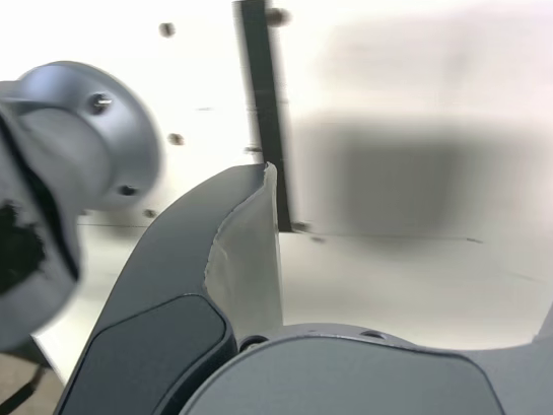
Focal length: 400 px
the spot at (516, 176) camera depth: 230 mm
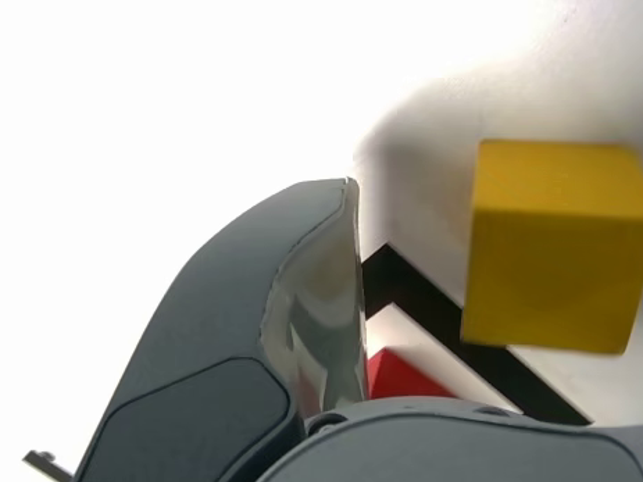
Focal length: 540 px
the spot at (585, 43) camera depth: 129 mm
